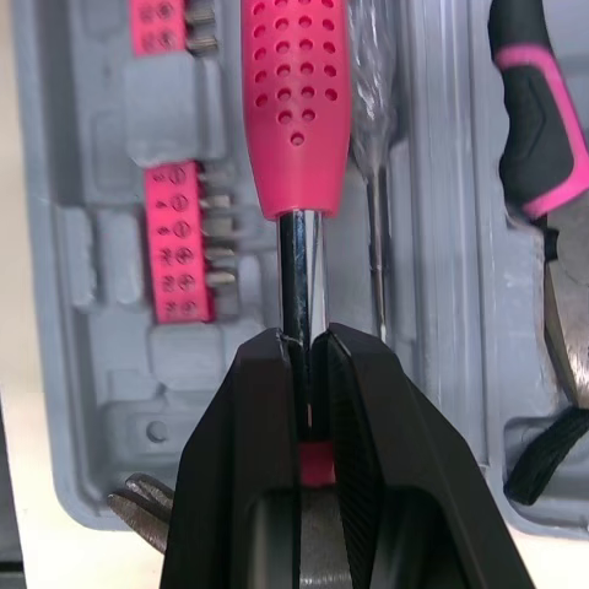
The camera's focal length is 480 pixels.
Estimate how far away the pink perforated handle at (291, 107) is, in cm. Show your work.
Actual size ≈ 2.2 cm
Edges: (245, 109), (350, 106)
Apparent size = √((350 − 245)² + (109 − 106)²) = 105 px
Depth = focal length × actual size / apparent size = 480 × 2.2 / 105 = 10.1 cm
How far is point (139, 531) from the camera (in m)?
0.10
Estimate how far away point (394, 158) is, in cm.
13.4
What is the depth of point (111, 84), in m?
0.15
